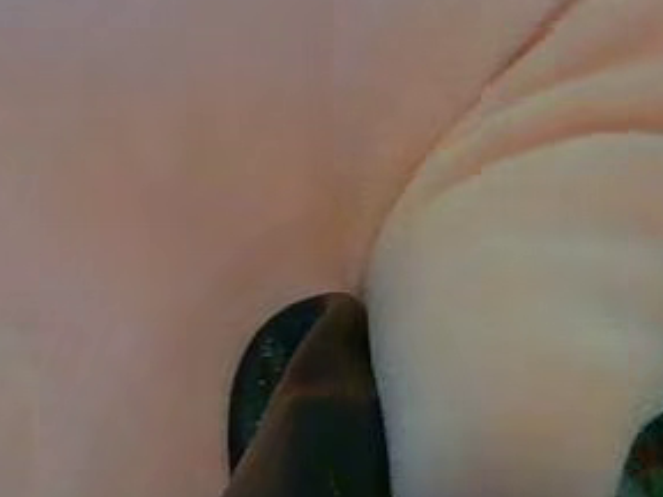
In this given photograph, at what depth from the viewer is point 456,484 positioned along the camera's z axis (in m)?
0.061

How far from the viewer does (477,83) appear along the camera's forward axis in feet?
0.326

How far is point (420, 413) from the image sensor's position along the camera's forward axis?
0.065 metres

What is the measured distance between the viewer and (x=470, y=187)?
0.278ft

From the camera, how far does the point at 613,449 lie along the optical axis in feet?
0.209

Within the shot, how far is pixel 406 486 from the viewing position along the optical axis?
62 mm

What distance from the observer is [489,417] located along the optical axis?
2.51 inches
